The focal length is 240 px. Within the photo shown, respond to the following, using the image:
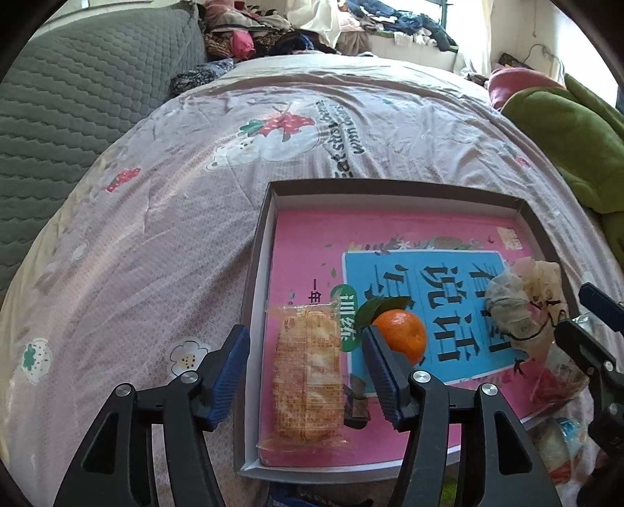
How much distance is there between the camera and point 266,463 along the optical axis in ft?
0.363

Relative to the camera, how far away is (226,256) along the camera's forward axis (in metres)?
0.198

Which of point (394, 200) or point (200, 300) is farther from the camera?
point (394, 200)

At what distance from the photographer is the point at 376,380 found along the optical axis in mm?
91

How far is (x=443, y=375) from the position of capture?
137mm

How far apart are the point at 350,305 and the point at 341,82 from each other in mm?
570

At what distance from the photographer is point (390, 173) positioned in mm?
258

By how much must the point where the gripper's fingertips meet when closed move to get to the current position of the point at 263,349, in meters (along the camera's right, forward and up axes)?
(-0.030, 0.025, -0.021)

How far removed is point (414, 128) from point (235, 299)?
14.60 inches

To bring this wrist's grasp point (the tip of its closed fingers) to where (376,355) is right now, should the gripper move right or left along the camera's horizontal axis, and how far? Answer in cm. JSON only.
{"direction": "right", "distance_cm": 2.9}

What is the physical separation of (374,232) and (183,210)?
198mm

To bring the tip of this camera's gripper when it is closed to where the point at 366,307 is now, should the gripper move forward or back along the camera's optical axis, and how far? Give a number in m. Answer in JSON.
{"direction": "forward", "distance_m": 0.034}

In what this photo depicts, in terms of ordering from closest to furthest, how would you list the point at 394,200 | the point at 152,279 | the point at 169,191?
the point at 152,279 < the point at 394,200 < the point at 169,191

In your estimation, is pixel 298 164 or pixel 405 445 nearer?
pixel 405 445

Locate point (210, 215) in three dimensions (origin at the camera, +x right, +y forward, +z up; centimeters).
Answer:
(-10.0, 22.6, 5.2)

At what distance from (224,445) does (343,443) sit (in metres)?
0.076

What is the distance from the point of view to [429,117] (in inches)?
13.73

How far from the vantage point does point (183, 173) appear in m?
0.272

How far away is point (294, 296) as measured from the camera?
0.586ft

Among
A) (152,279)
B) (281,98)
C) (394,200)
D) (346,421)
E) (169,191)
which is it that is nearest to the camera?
(346,421)

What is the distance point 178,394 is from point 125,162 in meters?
0.453

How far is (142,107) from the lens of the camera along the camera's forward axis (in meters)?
0.566

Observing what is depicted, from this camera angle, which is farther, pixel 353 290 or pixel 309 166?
pixel 309 166

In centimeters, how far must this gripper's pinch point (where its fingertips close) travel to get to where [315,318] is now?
1.1

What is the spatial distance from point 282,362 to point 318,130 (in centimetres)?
31.3

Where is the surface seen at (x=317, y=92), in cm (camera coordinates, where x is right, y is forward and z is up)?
(2.0, 41.8, 37.5)

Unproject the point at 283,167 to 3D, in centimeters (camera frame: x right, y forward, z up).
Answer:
(-2.9, 26.4, 11.7)
